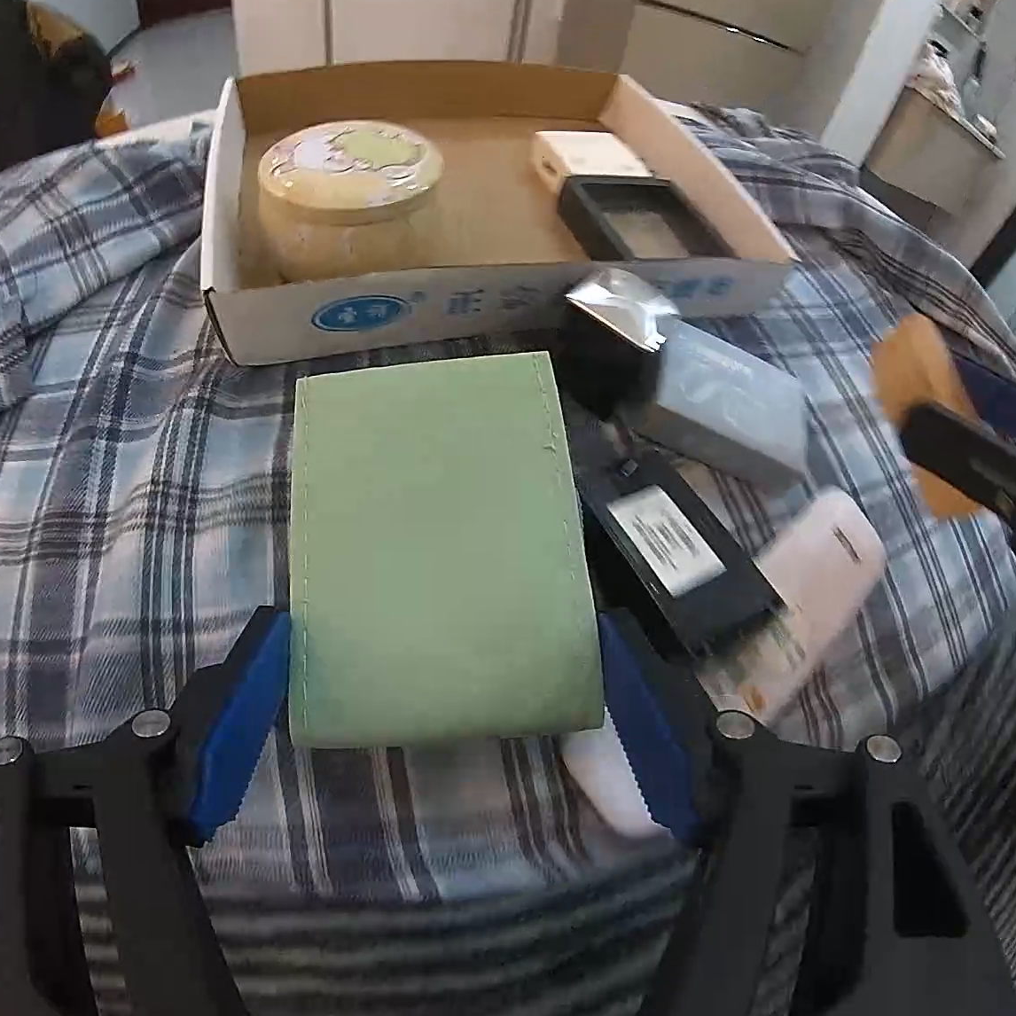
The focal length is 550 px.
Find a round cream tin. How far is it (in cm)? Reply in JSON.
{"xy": [351, 194], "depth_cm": 16.0}
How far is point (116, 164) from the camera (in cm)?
20.5
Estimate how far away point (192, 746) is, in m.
0.070
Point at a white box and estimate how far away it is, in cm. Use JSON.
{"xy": [590, 154], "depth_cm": 23.8}
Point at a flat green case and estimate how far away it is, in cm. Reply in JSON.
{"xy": [440, 549], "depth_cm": 12.0}
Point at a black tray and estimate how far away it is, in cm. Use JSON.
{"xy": [639, 216], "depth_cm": 24.3}
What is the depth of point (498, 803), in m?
0.123
